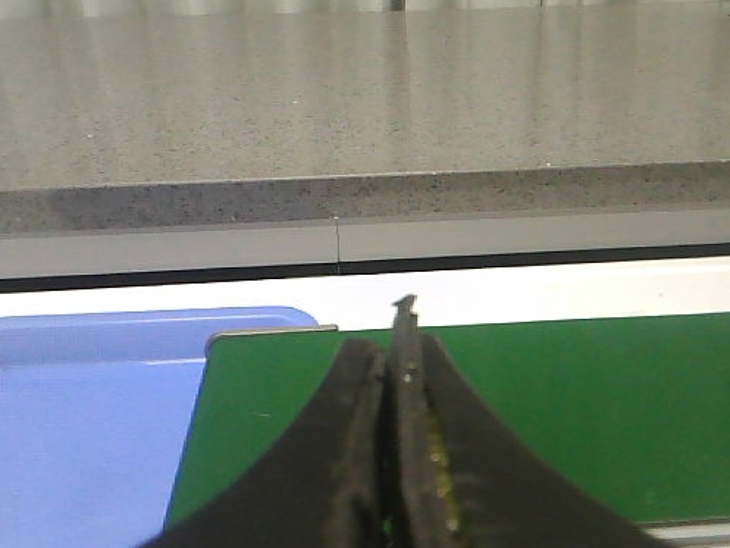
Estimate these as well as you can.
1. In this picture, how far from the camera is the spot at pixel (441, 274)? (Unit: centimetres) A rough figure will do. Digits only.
62
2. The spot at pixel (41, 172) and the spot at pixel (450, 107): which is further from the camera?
spot at pixel (450, 107)
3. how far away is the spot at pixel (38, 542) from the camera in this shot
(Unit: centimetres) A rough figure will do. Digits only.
41
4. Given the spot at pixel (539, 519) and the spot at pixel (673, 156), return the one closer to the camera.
spot at pixel (539, 519)
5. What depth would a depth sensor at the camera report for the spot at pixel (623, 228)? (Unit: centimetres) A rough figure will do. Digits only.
61
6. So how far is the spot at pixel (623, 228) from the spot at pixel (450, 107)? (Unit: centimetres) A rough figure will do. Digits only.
22
